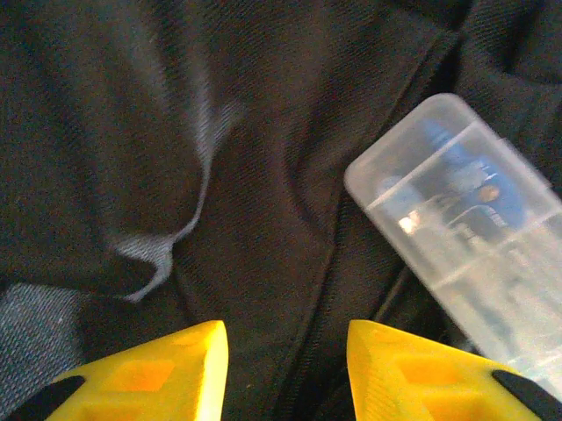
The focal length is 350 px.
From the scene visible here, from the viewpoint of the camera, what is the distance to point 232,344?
4.53 inches

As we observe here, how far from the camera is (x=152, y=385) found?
0.229 feet

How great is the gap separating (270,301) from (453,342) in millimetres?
72

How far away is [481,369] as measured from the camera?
0.06 m

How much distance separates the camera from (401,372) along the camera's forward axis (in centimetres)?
6.5

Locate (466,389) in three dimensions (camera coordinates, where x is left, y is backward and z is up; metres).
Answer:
(-0.032, -0.058, -0.031)

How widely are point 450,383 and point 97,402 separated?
0.204ft

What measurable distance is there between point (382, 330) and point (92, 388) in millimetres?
62

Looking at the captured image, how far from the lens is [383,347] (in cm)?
7.3

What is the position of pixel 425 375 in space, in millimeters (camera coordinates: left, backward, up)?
(-30, -71, -35)

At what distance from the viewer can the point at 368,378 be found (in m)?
0.07

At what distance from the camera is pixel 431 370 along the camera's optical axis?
7.1 cm

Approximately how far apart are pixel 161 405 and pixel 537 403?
6.0cm

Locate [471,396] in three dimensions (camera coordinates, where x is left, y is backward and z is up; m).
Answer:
(-0.032, -0.058, -0.032)

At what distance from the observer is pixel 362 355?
0.256ft

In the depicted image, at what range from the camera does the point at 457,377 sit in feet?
0.21
